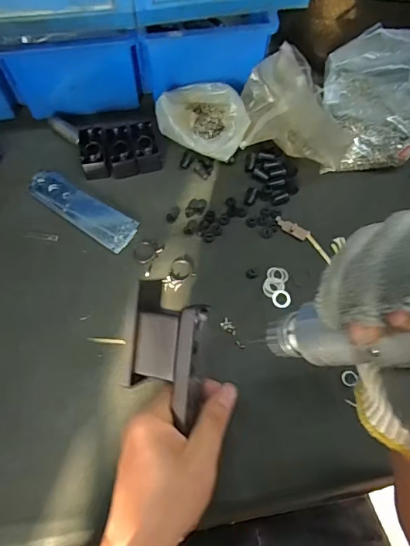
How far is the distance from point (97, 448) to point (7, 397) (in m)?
0.10

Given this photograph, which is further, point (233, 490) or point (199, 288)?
point (199, 288)

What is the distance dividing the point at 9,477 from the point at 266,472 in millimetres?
238

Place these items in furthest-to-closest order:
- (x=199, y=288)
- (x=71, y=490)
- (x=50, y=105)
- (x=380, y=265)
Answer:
(x=50, y=105), (x=199, y=288), (x=71, y=490), (x=380, y=265)

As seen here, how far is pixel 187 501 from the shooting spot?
0.30m

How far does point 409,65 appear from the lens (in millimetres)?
445

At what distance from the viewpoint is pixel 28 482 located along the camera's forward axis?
1.305ft

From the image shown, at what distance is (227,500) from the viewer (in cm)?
40.1

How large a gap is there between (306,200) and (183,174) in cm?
14.9

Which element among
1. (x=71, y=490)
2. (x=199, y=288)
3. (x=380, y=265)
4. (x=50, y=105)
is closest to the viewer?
(x=380, y=265)

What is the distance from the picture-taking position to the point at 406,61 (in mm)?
445

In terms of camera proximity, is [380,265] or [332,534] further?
[332,534]

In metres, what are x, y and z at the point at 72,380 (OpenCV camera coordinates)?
(-0.132, 0.107, 0.433)

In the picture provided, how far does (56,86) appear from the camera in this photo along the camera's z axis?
1.678 ft

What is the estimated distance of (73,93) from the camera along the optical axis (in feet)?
1.72

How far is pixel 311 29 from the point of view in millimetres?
523

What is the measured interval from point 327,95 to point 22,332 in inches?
15.96

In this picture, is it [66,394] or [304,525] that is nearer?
[66,394]

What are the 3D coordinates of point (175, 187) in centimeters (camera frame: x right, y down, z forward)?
(-3.5, -10.1, 51.7)

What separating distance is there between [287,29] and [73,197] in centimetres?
33.6

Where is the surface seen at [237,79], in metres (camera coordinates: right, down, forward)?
(0.039, -0.234, 0.527)

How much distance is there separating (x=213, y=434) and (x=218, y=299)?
170 mm

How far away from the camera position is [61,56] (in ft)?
1.56
